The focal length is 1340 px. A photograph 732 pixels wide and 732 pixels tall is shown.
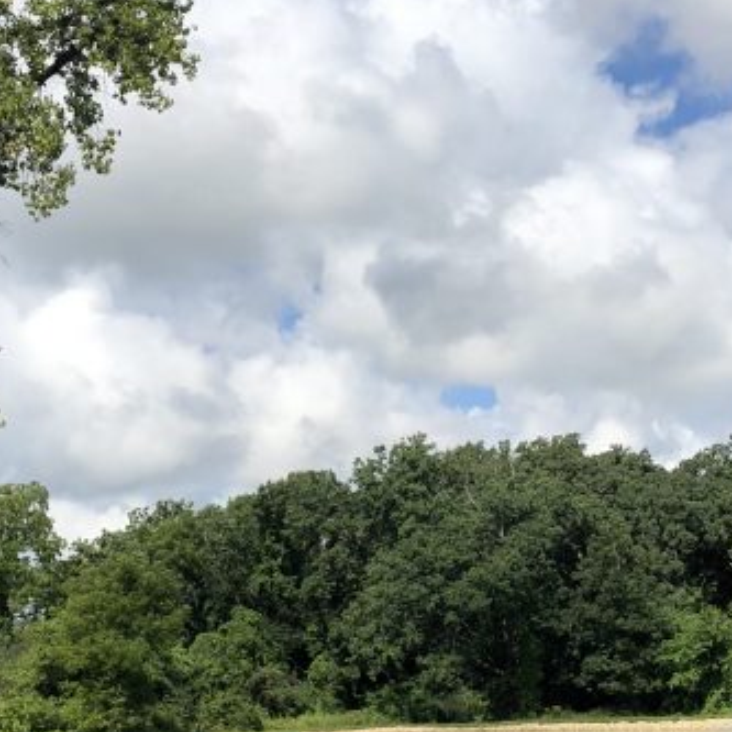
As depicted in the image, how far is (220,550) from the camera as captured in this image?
74184 mm

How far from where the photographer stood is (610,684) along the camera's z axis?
6773 centimetres

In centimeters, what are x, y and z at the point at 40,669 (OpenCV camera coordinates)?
(-1134, 1058, 4652)

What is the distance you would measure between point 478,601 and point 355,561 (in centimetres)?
1107

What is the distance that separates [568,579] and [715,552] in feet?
31.0

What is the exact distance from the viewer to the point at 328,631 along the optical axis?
70416 millimetres

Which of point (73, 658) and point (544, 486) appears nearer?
point (73, 658)

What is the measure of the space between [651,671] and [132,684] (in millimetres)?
31676

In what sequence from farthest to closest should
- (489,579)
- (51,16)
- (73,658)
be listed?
(489,579) > (73,658) > (51,16)

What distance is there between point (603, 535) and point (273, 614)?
18.5 meters

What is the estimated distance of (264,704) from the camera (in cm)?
6452

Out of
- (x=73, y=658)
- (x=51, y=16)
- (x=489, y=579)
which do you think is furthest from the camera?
(x=489, y=579)

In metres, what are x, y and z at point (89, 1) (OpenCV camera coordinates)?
(-4.92, -6.48, 23.78)

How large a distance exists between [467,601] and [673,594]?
42.0ft

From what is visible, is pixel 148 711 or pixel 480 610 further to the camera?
pixel 480 610

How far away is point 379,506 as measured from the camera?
7364 cm

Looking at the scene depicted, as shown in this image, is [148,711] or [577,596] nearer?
[148,711]

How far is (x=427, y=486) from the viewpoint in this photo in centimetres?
7421

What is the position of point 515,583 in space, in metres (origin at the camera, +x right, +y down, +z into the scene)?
(7.33, 10.69, 65.51)

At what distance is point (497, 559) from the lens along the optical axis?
215ft

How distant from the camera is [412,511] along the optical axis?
70895 mm

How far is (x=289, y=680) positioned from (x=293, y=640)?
503 centimetres

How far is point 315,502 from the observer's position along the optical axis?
74.7 m
